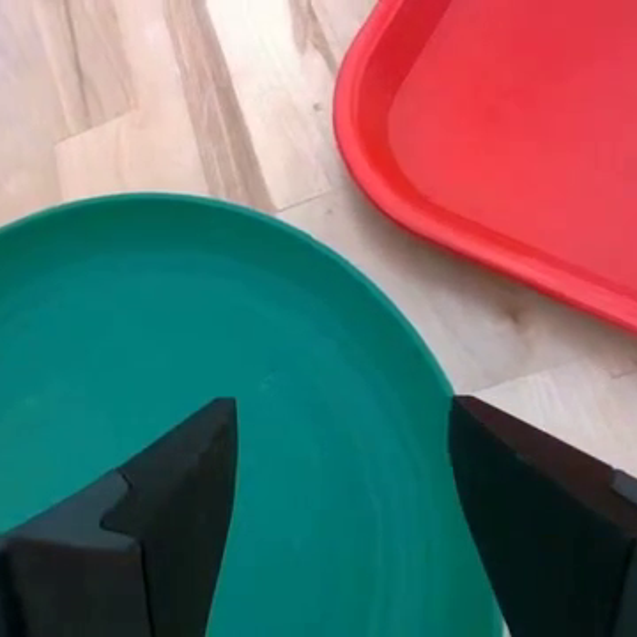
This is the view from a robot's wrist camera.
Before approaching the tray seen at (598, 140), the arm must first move 11.0 centimetres right and 4.4 centimetres up.
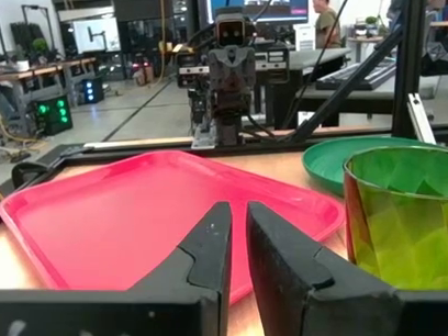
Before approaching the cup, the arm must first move 11.6 centimetres right and 5.1 centimetres down.
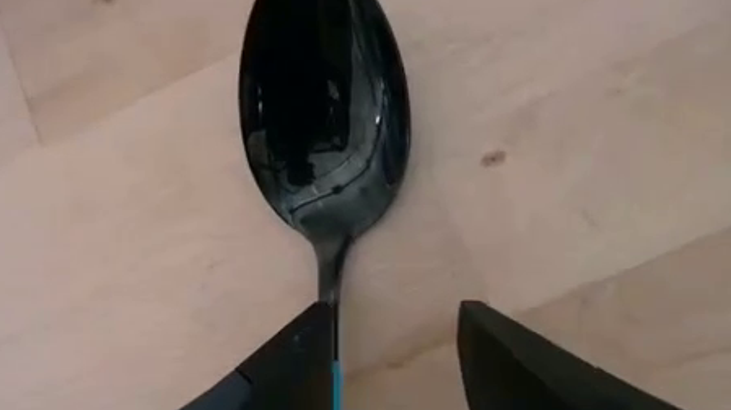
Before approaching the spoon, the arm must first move 1.6 centimetres left and 4.7 centimetres up.
